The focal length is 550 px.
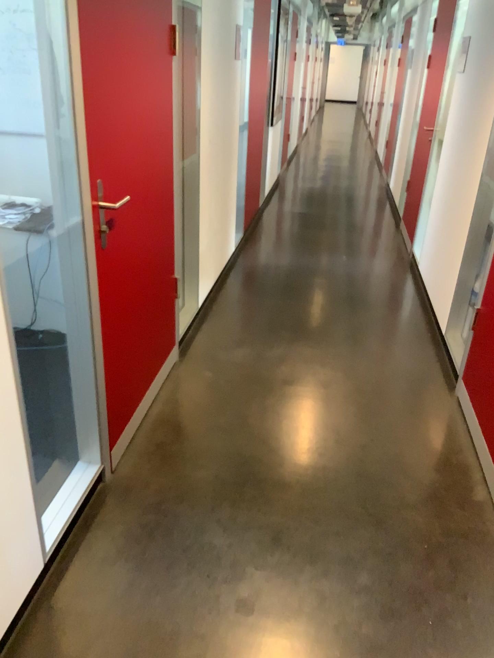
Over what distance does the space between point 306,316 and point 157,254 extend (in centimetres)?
160

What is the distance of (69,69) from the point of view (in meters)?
1.53

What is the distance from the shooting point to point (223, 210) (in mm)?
3994

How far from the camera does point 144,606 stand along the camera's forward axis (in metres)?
1.67

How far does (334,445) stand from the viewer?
8.03 feet

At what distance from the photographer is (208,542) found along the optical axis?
191 centimetres

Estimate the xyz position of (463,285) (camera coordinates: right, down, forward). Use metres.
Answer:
(1.23, -0.21, 3.11)

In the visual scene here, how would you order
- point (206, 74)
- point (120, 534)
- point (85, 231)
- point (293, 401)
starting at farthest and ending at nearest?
point (206, 74)
point (293, 401)
point (120, 534)
point (85, 231)

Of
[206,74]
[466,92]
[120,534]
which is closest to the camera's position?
[120,534]

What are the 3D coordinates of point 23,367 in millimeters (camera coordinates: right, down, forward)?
(-858, 176, 2121)

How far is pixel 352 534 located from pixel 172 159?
1.78m

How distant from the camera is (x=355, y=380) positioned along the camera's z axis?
2.97 m

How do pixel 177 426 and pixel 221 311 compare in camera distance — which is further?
pixel 221 311

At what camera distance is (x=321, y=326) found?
3.58 metres

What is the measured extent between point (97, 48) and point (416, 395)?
7.03ft

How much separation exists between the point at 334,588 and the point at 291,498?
1.36 feet

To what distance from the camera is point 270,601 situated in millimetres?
1711

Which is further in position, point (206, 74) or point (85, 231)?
point (206, 74)

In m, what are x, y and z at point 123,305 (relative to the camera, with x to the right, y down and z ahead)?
(-0.49, -0.06, 2.18)

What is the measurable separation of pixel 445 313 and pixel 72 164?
2.41 m

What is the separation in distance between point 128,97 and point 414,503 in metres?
1.83

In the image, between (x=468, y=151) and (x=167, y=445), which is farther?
(x=468, y=151)

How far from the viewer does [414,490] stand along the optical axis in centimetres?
219
